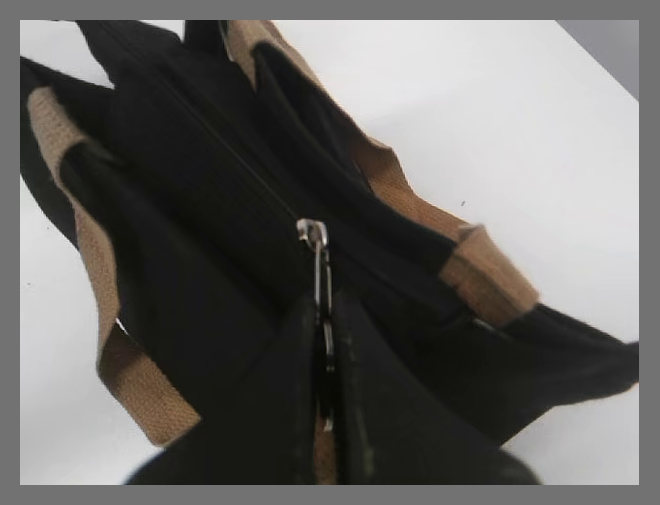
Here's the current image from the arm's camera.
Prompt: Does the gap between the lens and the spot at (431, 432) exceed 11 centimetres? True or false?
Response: false

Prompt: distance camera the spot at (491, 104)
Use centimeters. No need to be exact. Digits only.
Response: 38

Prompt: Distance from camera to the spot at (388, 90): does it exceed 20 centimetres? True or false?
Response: true

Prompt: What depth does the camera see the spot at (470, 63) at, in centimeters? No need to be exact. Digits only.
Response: 40

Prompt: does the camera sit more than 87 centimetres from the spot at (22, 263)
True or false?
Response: false

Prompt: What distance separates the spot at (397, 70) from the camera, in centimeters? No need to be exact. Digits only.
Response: 40

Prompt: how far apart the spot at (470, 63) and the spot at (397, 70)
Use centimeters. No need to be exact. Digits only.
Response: 6

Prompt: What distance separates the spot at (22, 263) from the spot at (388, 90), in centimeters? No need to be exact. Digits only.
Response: 32

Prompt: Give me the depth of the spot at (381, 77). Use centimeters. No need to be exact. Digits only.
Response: 40

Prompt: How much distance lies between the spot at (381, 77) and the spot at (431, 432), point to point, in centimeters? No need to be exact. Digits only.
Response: 37

